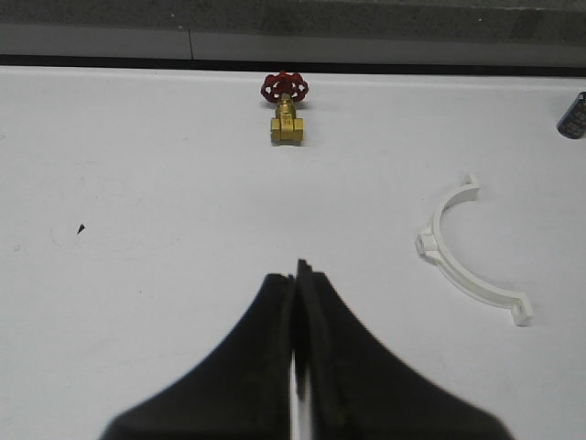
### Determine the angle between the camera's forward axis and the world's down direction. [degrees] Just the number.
35

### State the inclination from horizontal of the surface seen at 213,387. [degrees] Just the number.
50

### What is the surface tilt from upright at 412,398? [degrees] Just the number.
41

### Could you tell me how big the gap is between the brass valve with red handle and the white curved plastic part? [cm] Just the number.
15.2

